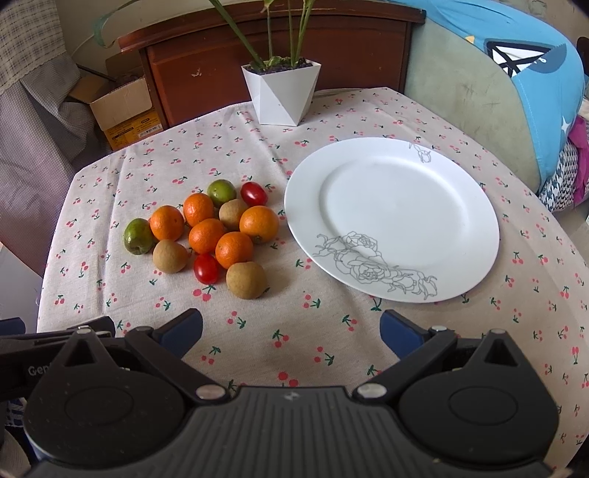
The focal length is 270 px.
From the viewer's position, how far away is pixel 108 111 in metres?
0.393

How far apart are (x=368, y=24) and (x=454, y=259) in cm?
39.9

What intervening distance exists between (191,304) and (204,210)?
7.9 centimetres

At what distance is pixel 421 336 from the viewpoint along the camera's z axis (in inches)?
3.57

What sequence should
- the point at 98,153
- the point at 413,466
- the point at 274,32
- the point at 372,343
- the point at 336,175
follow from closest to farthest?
1. the point at 413,466
2. the point at 372,343
3. the point at 336,175
4. the point at 274,32
5. the point at 98,153

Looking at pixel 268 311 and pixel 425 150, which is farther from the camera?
pixel 425 150

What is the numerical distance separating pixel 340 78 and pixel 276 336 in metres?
0.431

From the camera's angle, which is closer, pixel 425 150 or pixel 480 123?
pixel 425 150

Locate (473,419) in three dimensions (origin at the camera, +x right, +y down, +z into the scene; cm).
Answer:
(3.9, 3.6, 4.0)

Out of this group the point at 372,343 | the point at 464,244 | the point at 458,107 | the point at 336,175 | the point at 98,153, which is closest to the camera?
the point at 372,343

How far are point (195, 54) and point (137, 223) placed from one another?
26.3cm

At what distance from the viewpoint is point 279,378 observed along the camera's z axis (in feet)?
0.529

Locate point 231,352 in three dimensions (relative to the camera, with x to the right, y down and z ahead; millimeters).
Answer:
(-39, 71, 172)

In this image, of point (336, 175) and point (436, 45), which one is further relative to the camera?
point (436, 45)

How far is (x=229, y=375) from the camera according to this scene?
163mm

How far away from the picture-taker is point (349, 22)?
31.8 centimetres

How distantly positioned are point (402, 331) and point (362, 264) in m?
0.095

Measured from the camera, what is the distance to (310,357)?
16.9cm

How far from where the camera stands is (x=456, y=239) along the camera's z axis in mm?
210

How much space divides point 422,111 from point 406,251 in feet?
1.000

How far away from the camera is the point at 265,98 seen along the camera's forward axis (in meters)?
0.315

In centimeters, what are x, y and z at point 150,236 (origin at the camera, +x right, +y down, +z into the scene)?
(-12.2, -0.9, 21.8)

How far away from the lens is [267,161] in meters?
0.295
